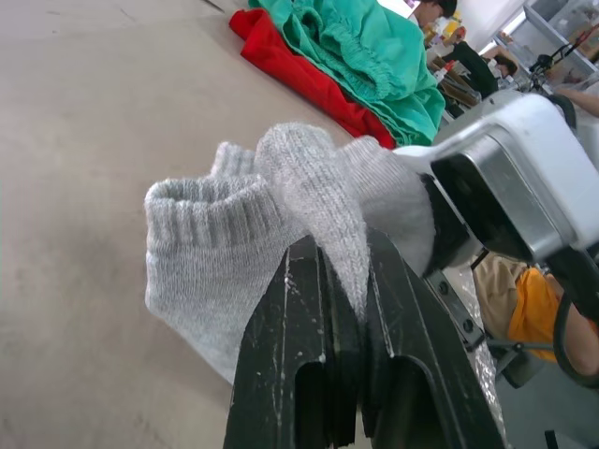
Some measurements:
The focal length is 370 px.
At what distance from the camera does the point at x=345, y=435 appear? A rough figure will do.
~6cm

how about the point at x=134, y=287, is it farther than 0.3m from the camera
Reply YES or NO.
NO

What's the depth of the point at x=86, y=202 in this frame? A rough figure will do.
~13cm

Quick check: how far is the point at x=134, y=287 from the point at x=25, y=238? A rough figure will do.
~3cm

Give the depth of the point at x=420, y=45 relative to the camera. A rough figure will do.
~44cm

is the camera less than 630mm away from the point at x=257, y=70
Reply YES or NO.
YES

